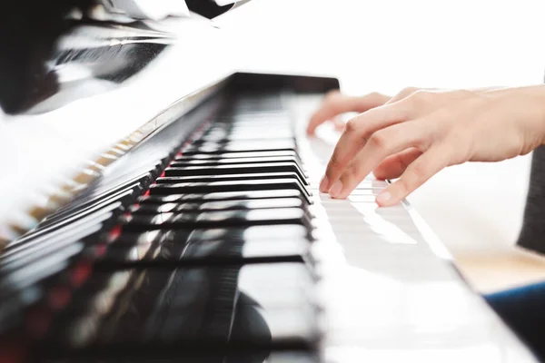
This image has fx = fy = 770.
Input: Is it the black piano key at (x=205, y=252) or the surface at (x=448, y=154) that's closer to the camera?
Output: black piano key at (x=205, y=252)
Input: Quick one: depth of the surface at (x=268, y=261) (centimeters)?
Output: 31.2
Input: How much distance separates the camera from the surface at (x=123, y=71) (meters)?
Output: 0.424
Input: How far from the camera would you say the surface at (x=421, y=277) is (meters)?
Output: 0.309
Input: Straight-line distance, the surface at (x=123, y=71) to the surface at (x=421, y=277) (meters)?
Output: 0.207
